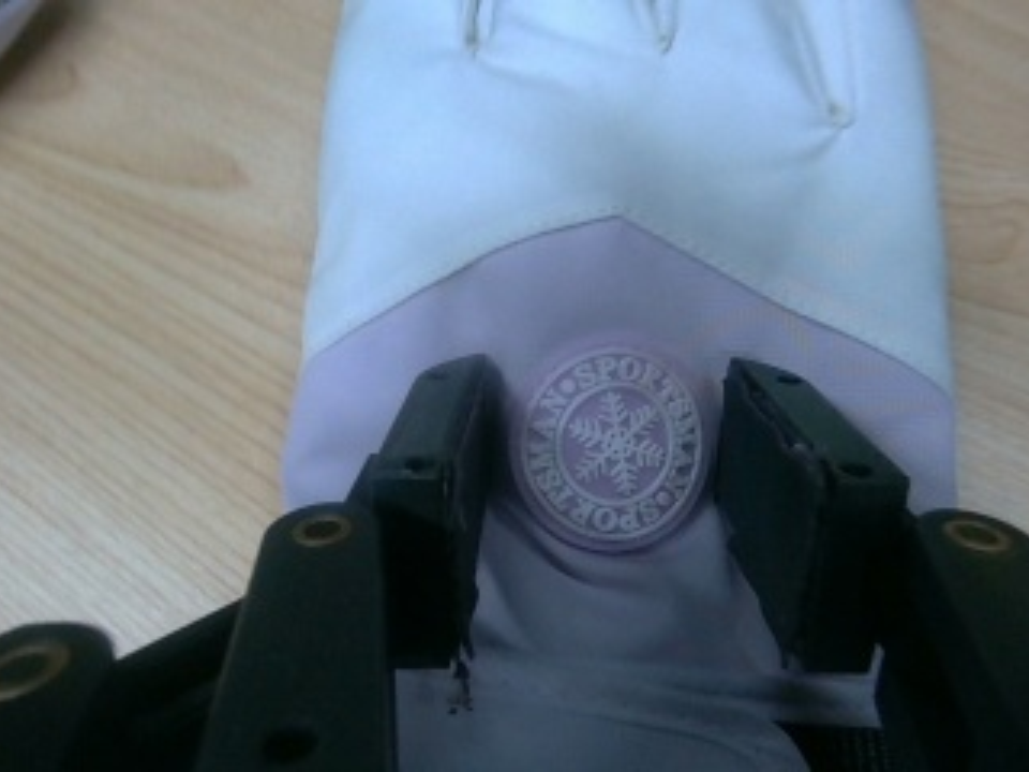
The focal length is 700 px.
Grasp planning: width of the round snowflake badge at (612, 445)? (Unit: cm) 2.4 centimetres.
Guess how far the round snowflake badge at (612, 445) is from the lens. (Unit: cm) 9.4 centimetres.
